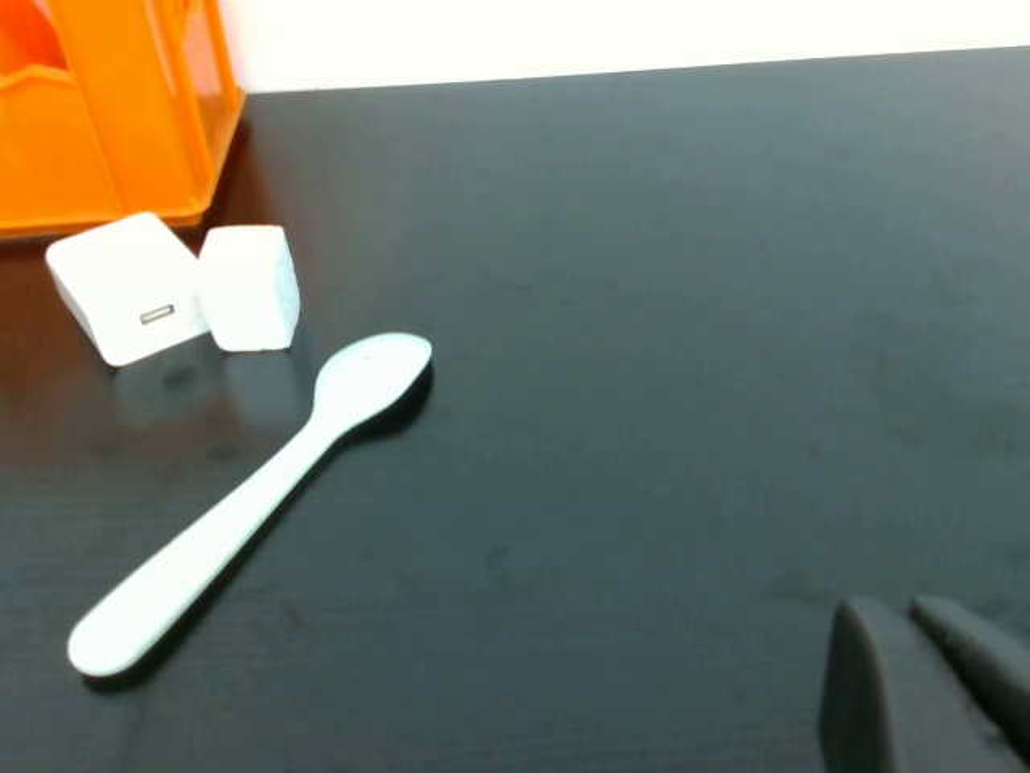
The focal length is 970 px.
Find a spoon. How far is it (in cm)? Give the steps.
Location: (370, 374)
Endpoints: (76, 667), (408, 335)
Apparent size = √((408 - 76)² + (667 - 335)²) = 470 px
True size ≈ 16.0 cm
Depth = focal length × true size / apparent size = 970 × 16.0 / 470 = 33.0 cm
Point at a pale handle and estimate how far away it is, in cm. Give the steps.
Location: (137, 612)
Endpoints: (79, 670), (319, 430)
Apparent size = √((319 - 79)² + (670 - 430)²) = 339 px
True size ≈ 10.5 cm
Depth = focal length × true size / apparent size = 970 × 10.5 / 339 = 30.0 cm
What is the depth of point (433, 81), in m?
0.562
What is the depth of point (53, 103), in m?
0.403
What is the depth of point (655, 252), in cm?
41.6
